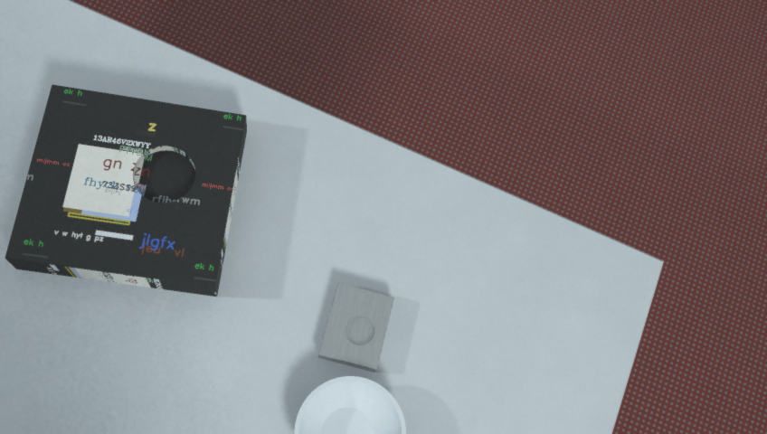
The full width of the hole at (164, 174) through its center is 50 mm.
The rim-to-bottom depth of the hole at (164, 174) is 9 mm.
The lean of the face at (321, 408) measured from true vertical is 45 deg.
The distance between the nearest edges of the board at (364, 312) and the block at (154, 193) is 93 mm.
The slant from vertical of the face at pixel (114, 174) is 90 deg.
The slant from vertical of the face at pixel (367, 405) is 48 deg.
